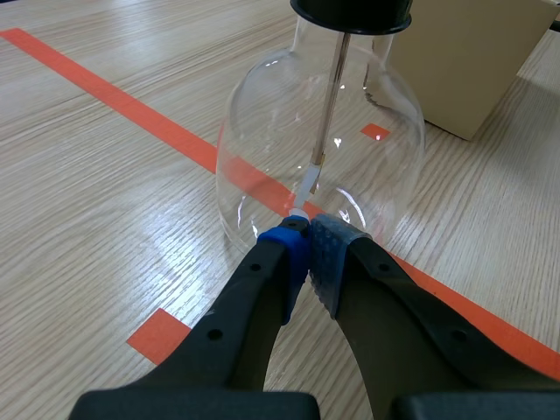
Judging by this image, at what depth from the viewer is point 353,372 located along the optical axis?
14.9 centimetres

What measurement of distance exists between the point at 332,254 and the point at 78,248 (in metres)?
0.139

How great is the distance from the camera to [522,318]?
6.94 inches

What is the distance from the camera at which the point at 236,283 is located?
82 millimetres

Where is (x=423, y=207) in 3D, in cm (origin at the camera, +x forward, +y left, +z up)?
(22.2, -9.1, 0.6)

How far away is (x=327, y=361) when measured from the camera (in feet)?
0.496

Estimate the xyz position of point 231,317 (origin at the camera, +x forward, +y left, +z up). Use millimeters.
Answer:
(71, 11, -21)

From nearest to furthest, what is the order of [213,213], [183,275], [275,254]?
1. [275,254]
2. [183,275]
3. [213,213]

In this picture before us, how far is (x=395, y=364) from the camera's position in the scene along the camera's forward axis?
0.254 feet

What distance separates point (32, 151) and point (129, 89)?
8.9 cm

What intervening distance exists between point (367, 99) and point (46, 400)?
0.164 meters

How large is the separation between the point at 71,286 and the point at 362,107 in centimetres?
15.2

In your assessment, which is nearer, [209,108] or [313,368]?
[313,368]

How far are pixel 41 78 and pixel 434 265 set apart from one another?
316 millimetres

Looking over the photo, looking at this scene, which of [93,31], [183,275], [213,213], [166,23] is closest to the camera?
[183,275]

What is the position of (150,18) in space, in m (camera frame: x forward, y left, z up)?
(0.362, 0.140, 0.211)

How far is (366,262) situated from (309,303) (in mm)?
86

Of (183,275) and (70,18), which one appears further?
(70,18)

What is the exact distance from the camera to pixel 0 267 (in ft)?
0.533

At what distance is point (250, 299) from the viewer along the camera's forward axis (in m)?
0.076

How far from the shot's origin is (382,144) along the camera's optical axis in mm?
140

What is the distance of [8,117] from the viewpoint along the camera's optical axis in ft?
0.765

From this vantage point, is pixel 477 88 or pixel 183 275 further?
pixel 477 88
